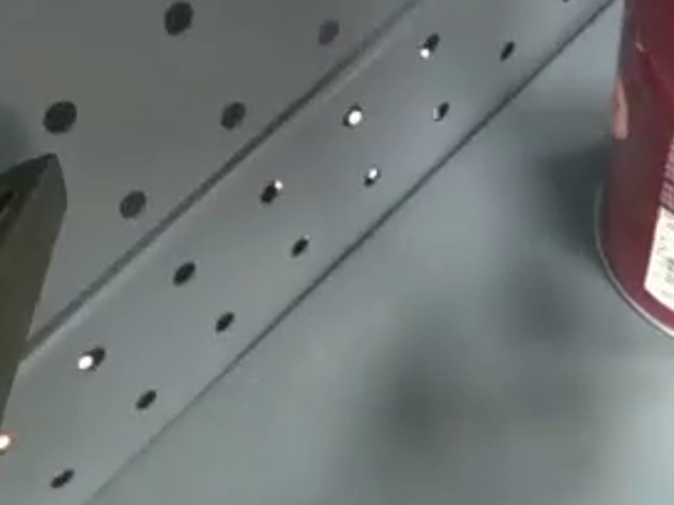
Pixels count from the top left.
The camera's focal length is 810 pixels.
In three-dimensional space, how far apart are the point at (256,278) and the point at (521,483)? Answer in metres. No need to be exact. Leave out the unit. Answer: 0.07
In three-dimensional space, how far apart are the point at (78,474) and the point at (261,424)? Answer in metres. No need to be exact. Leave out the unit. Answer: 0.04
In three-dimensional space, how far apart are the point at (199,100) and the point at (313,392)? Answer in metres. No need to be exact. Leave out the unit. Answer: 0.08
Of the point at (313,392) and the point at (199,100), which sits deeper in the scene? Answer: point at (313,392)
